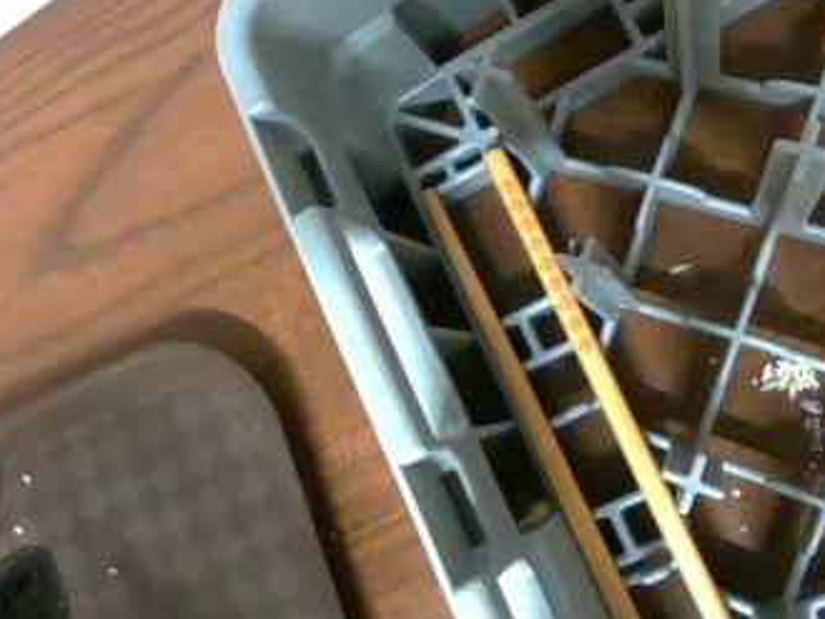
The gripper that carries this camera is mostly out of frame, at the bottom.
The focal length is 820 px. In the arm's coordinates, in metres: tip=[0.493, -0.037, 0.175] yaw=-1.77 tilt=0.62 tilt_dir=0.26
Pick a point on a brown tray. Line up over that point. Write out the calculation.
Brown tray: pixel (139, 472)
Going straight down, the gripper lands at: (616, 491)
Offset right in the picture ≈ -0.186 m
Offset up in the picture ≈ -0.001 m
Picture right, in the arm's axes = (cos(yaw), sin(yaw)) = (cos(-1.77), sin(-1.77)) = (-0.198, -0.980)
Picture up, in the arm's axes = (-sin(yaw), cos(yaw)) = (0.980, -0.198)
Move = offset right × picture right + offset up × picture up = -0.186 × (-0.198, -0.980) + (-0.001) × (0.980, -0.198) = (0.036, 0.182) m
New position = tip + move = (0.493, -0.037) + (0.036, 0.182) = (0.529, 0.145) m
Distance to move = √(0.036² + 0.182²) = 0.186 m
Lined up before moving (within 0.02 m)? 0.186 ≥ 0.02, so no
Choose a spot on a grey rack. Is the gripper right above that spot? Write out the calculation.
Grey rack: pixel (389, 11)
Going straight down, the gripper lands at: (616, 491)
Offset right in the picture ≈ -0.058 m
Offset up in the picture ≈ 0.141 m
Picture right, in the arm's axes = (cos(yaw), sin(yaw)) = (cos(-1.77), sin(-1.77)) = (-0.198, -0.980)
Picture up, in the arm's axes = (-sin(yaw), cos(yaw)) = (0.980, -0.198)
Move = offset right × picture right + offset up × picture up = -0.058 × (-0.198, -0.980) + 0.141 × (0.980, -0.198) = (0.150, 0.029) m
New position = tip + move = (0.493, -0.037) + (0.150, 0.029) = (0.643, -0.008) m
Distance to move = √(0.150² + 0.029²) = 0.153 m
Lined up (within 0.02 m)? 0.153 ≥ 0.02, so no
